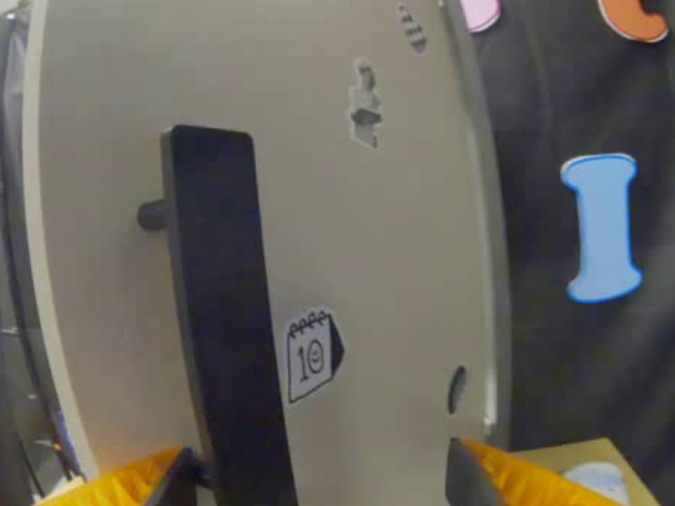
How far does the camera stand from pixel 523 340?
90.4 centimetres

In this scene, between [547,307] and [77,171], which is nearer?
[77,171]

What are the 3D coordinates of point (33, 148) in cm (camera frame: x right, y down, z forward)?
(-8.3, -3.4, 11.1)

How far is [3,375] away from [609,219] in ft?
4.517

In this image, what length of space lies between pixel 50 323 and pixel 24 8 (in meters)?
1.326

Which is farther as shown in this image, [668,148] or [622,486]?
[668,148]

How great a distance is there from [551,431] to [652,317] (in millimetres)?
355

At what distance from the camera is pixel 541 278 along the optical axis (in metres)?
0.881

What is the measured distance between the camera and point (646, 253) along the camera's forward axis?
835 mm

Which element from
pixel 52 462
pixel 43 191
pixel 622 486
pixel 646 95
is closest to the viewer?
pixel 43 191

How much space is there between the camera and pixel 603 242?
849mm

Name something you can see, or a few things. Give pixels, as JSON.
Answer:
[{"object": "grey cabinet door", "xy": [337, 214]}, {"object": "black handle", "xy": [229, 334]}]

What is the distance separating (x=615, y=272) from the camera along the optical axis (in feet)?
2.793

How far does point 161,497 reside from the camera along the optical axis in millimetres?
107

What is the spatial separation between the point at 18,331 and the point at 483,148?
1078mm

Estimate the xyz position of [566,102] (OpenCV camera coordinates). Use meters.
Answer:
(0.445, -0.337, 0.826)

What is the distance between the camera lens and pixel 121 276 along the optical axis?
131 mm

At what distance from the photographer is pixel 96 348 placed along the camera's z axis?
0.121m
